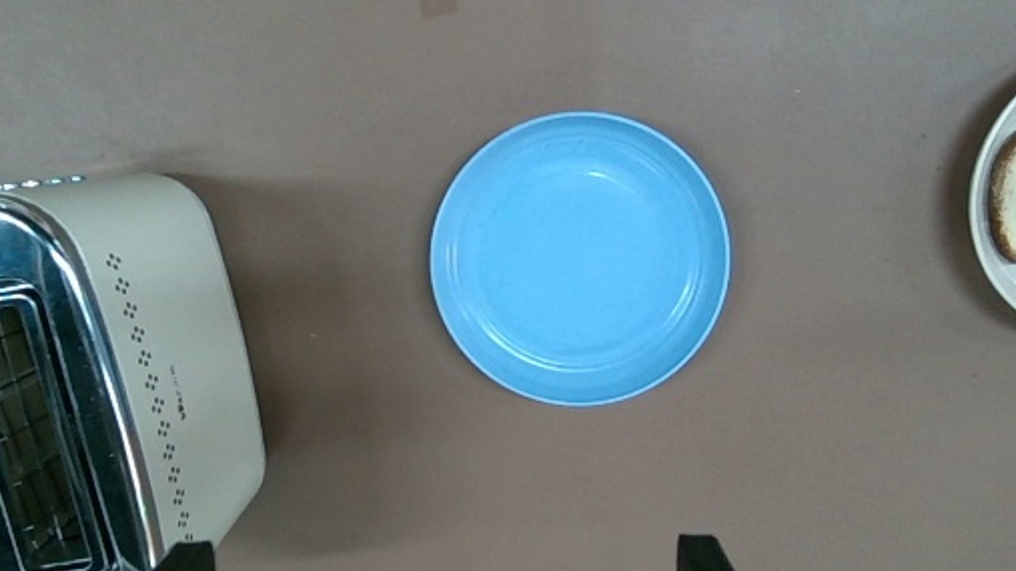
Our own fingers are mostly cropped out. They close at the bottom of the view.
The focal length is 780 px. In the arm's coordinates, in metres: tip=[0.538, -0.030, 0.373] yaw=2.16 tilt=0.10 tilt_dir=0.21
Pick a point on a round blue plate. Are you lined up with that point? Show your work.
Round blue plate: at (580, 259)
Going straight down, the gripper lands at: (507, 251)
Offset right in the picture ≈ 0.050 m
Offset up in the picture ≈ -0.006 m
Picture right, in the arm's axes = (cos(yaw), sin(yaw)) = (cos(2.16), sin(2.16)) = (-0.556, 0.831)
Picture up, in the arm's axes = (-sin(yaw), cos(yaw)) = (-0.831, -0.556)
Move = offset right × picture right + offset up × picture up = 0.050 × (-0.556, 0.831) + (-0.006) × (-0.831, -0.556) = (-0.023, 0.045) m
New position = tip + move = (0.538, -0.030) + (-0.023, 0.045) = (0.515, 0.015) m
Distance to move = √((-0.023)² + 0.045²) = 0.051 m
Lined up (within 0.02 m)? 0.051 ≥ 0.02, so no
